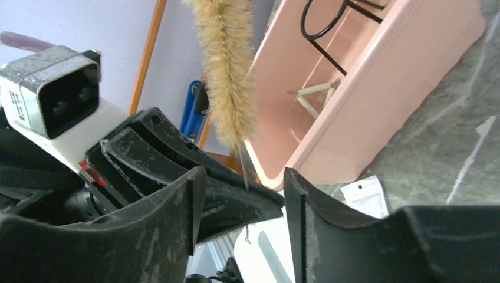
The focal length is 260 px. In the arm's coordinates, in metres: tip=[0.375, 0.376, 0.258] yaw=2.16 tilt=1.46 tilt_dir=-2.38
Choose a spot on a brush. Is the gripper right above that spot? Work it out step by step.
Brush: at (223, 16)
Where the gripper would land: (447, 218)
Offset right in the picture ≈ 0.049 m, after correcting for the viewing angle (in raw pixels, the point is left of the landing spot)
Offset up in the picture ≈ 0.052 m
Picture right, in the arm's axes = (cos(yaw), sin(yaw)) = (cos(2.16), sin(2.16)) = (-0.556, 0.831)
Picture up, in the arm's axes = (-sin(yaw), cos(yaw)) = (-0.831, -0.556)
Move = offset right * picture right + offset up * picture up = 0.049 * (-0.556, 0.831) + 0.052 * (-0.831, -0.556) = (-0.070, 0.012) m
Target = tip + move = (0.375, 0.376) + (-0.070, 0.012) = (0.305, 0.388) m
Length of the move = sqrt((-0.070)^2 + 0.012^2) = 0.071 m
Lined up (within 0.02 m)? 0.071 >= 0.02, so no
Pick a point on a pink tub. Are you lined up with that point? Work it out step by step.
Pink tub: at (396, 55)
Where the gripper would land: (447, 218)
Offset right in the picture ≈ 0.049 m, after correcting for the viewing angle (in raw pixels, the point is left of the landing spot)
Offset up in the picture ≈ 0.125 m
Picture right, in the arm's axes = (cos(yaw), sin(yaw)) = (cos(2.16), sin(2.16)) = (-0.556, 0.831)
Picture up, in the arm's axes = (-sin(yaw), cos(yaw)) = (-0.831, -0.556)
Move = offset right * picture right + offset up * picture up = 0.049 * (-0.556, 0.831) + 0.125 * (-0.831, -0.556) = (-0.131, -0.029) m
Target = tip + move = (0.375, 0.376) + (-0.131, -0.029) = (0.244, 0.347) m
Length of the move = sqrt((-0.131)^2 + (-0.029)^2) = 0.134 m
Lined up (within 0.02 m)? 0.134 >= 0.02, so no
